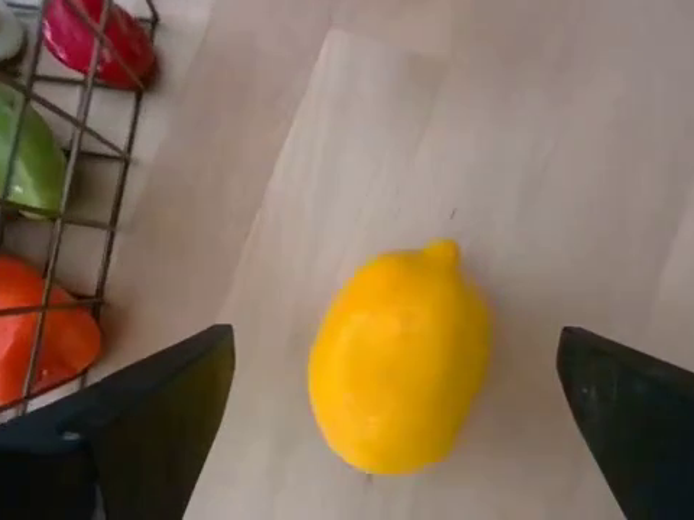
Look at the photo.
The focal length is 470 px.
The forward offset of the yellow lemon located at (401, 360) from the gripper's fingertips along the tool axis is 1.0 cm.
